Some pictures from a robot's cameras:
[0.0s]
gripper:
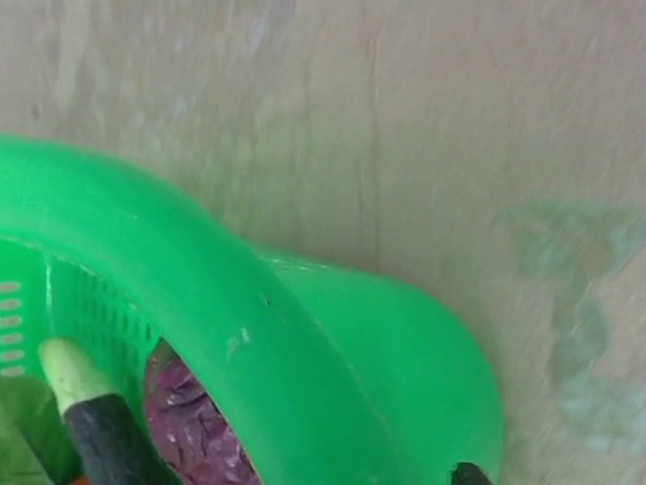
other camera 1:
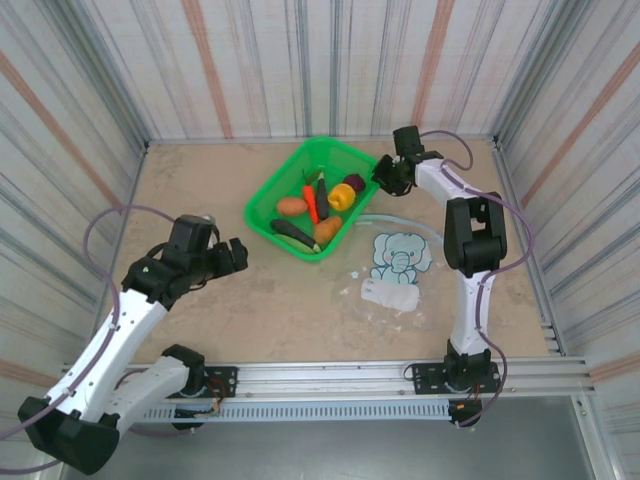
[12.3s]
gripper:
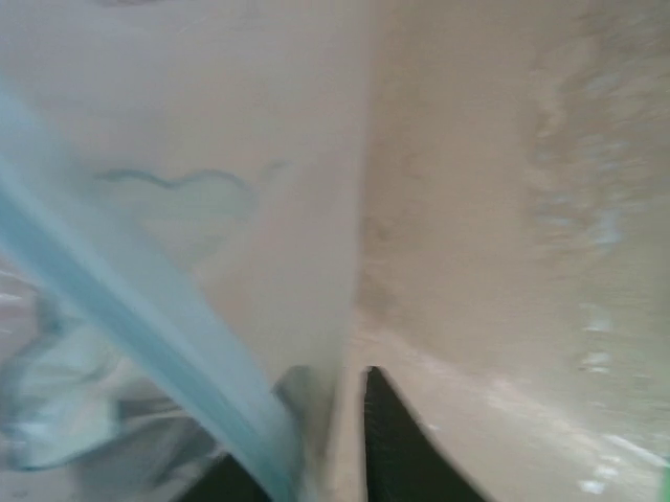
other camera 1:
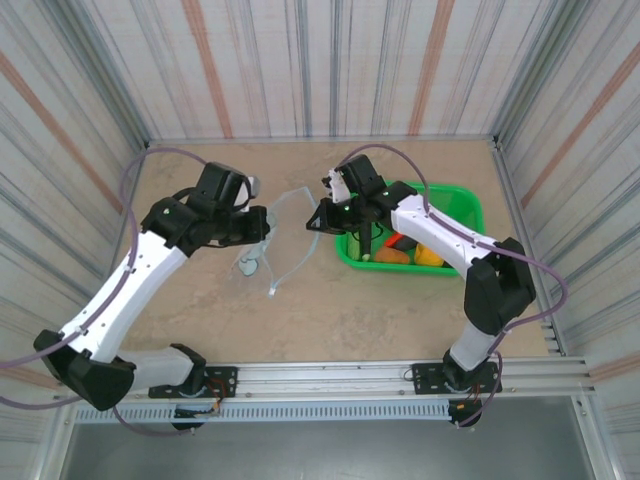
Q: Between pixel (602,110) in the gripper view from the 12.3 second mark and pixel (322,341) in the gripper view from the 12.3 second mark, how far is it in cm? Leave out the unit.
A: 24
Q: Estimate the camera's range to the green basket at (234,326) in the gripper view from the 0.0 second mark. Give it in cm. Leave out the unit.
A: 7
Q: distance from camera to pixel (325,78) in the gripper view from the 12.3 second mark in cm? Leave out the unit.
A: 33
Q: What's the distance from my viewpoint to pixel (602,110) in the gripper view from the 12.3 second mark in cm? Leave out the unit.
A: 20
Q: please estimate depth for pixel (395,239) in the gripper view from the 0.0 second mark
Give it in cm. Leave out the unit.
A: 16
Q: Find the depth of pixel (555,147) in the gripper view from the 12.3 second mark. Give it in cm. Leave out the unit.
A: 22
